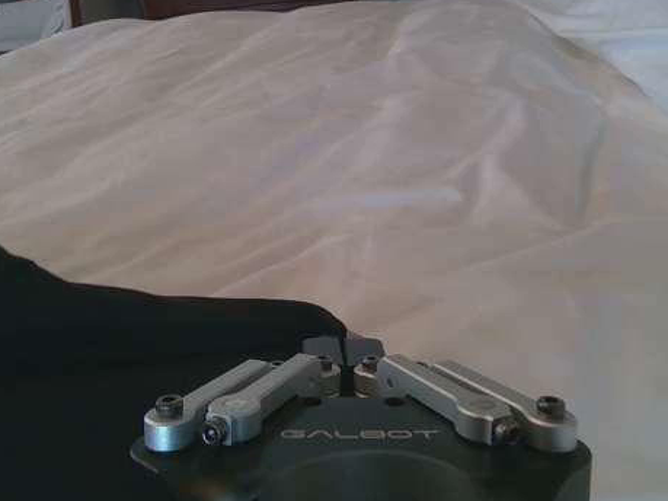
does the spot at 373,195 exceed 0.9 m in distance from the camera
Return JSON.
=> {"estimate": false}
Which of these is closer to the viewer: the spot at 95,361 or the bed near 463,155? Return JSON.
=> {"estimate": "spot at 95,361"}
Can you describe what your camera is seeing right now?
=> A pale, wrinkled sheet spreads across most of the view, with a piece of black fabric lying on it at the left. My gripper is at the bottom, with its silver linkages angled in and its fingertips close together at the edge of the black fabric. A bit of dark reddish-brown material shows at the top edge.
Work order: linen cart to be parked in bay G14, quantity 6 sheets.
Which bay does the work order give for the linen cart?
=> Bay G14
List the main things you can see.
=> Pale sheet, black fabric, gripper
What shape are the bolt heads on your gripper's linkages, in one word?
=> Round
